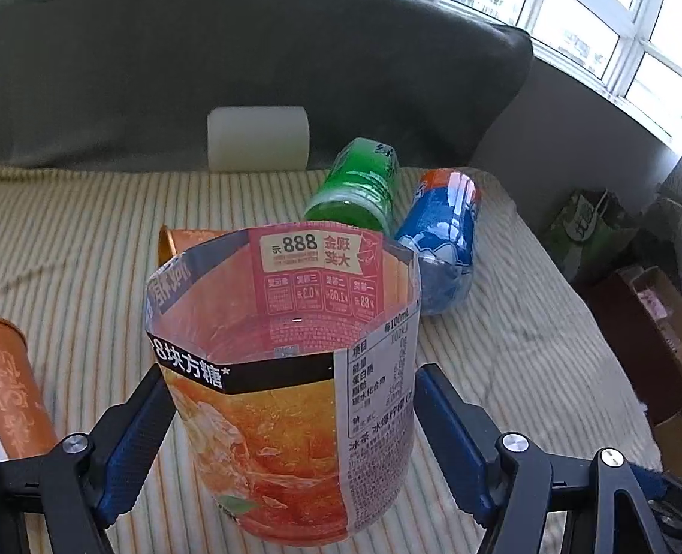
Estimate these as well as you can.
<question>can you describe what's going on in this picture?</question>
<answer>a gripper is around a clear plastic container with a colorful printed label, above a surface covered in striped fabric. behind it there are green and blue bottle-like items, a pale block and some orange objects. a dark backrest runs along the back, with a bright window at the upper right.</answer>
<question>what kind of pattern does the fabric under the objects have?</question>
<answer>it has thin stripes running along it.</answer>
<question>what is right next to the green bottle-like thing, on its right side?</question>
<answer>a blue bottle-like item with some orange on it</answer>
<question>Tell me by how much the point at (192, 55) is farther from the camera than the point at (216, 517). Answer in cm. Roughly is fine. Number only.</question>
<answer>13</answer>
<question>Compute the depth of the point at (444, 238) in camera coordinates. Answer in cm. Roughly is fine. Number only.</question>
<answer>24</answer>
